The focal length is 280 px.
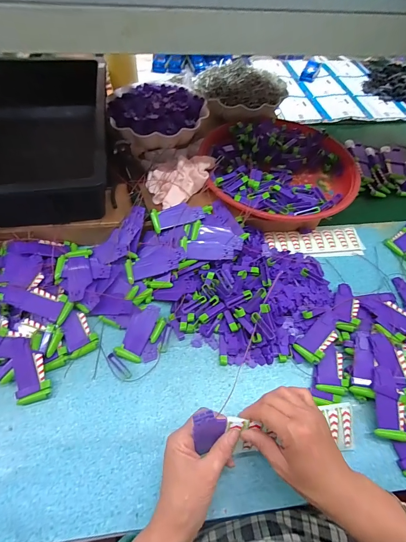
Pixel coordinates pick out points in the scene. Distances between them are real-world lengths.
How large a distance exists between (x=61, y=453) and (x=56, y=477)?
0.083 ft

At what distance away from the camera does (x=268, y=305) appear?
17.47 inches

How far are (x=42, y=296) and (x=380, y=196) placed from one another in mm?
745

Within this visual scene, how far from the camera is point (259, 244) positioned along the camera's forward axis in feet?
1.682

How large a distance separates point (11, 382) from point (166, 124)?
1.754 feet

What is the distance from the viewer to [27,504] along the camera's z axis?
333mm

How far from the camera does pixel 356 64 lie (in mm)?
1089

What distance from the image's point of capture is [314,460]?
0.926ft

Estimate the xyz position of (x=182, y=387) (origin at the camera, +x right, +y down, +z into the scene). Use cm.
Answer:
(-3.1, 17.1, 41.4)

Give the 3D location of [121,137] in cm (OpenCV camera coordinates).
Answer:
(-16.9, -27.9, 59.1)

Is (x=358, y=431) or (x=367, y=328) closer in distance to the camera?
(x=358, y=431)

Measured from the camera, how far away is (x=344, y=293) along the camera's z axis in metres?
0.495

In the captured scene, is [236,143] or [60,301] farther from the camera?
[236,143]

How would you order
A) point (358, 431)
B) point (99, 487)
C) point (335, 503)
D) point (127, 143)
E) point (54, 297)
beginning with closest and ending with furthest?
point (335, 503) < point (99, 487) < point (358, 431) < point (54, 297) < point (127, 143)

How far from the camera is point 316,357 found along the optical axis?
0.429 m

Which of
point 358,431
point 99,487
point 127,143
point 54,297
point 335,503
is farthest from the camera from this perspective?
point 127,143

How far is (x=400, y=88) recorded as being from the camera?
3.150 feet

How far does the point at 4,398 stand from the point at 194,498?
0.293 meters

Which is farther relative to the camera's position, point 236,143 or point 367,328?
point 236,143

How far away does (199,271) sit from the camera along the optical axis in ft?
1.633

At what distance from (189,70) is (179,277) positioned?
0.869 meters

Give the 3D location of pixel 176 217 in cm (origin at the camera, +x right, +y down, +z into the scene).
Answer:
(-4.7, -9.4, 49.7)

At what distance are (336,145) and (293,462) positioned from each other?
1.938 feet
